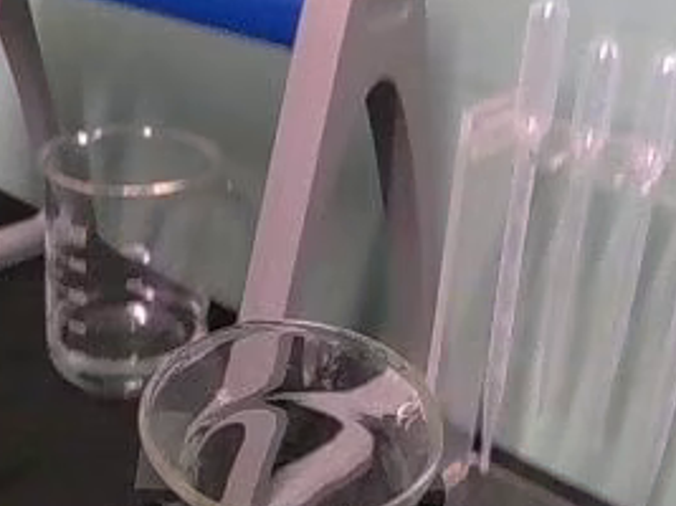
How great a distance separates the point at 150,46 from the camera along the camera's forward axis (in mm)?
582

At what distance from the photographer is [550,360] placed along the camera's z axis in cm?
46.9

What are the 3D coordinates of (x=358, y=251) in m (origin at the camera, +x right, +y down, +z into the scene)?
(0.010, -0.002, 0.527)

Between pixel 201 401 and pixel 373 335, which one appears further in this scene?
pixel 373 335

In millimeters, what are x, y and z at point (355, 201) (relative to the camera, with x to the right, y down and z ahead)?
(8, -27, 515)

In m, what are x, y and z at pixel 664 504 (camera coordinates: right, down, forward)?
(0.139, 0.107, 0.457)

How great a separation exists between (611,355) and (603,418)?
3.3 cm

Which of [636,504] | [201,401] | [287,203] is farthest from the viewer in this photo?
[636,504]

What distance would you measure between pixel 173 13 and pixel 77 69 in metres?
0.247

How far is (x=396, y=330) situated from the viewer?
19.61 inches

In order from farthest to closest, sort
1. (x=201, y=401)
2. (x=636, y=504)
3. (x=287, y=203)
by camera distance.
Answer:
(x=636, y=504)
(x=287, y=203)
(x=201, y=401)

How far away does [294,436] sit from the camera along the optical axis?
0.172 meters

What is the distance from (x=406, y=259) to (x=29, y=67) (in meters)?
0.269

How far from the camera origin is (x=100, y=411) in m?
0.493

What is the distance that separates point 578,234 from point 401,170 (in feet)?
0.260

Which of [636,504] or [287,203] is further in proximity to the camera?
[636,504]

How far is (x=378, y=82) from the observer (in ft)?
1.286

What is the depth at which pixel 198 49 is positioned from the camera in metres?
0.557

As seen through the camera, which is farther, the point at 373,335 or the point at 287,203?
the point at 373,335

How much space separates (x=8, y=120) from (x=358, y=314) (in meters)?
0.315

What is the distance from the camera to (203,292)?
0.532 metres

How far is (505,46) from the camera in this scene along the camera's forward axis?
1.434 ft

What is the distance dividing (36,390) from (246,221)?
0.498 ft
